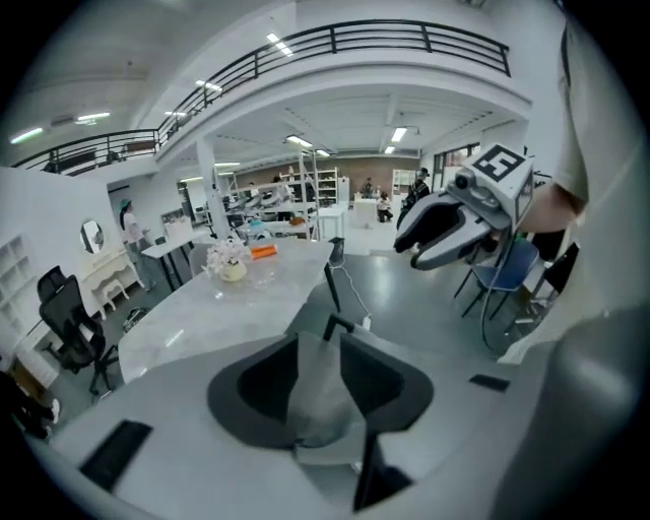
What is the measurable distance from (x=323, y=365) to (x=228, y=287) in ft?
1.844

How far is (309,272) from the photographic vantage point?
2.397ft

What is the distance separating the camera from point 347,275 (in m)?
1.983

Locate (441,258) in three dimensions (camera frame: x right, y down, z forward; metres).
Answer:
(0.118, -0.001, 0.131)

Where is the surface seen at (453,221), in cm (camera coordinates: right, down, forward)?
(17.1, -5.0, 16.3)

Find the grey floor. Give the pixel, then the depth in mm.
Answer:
(406, 296), 1572 mm

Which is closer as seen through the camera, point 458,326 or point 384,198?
point 458,326

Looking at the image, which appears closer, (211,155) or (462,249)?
(462,249)

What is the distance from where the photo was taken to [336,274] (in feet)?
6.628

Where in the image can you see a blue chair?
(508, 269)

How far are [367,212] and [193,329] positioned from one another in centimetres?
476.0

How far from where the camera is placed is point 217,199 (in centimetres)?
270.9

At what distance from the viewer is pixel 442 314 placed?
128.1 centimetres

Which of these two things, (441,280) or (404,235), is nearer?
(404,235)

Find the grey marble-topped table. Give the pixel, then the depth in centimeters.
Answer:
(235, 304), 55.3 centimeters

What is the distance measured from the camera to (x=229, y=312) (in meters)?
0.513

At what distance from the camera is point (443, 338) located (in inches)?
41.44

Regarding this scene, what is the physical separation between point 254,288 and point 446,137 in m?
6.060

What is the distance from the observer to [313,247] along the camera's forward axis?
1.000m

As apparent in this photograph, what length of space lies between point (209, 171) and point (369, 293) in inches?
142.89
